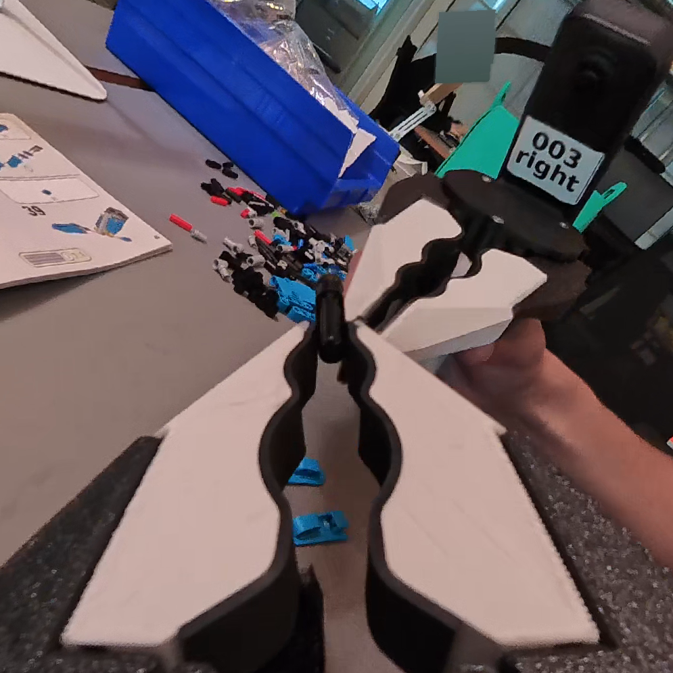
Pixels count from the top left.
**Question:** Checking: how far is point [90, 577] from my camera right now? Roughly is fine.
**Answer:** 7 cm

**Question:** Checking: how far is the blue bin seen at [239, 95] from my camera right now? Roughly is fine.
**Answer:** 55 cm

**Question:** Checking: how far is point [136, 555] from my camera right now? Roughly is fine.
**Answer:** 7 cm

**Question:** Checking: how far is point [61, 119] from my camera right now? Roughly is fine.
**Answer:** 40 cm

